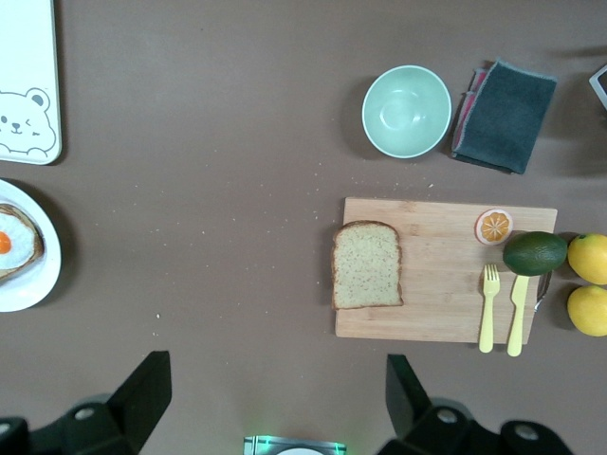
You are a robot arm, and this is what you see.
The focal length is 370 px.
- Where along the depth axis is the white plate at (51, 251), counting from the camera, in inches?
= 23
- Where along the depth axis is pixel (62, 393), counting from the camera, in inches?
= 27
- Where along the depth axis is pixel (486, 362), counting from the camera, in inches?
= 25
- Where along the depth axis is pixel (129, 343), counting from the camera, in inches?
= 25
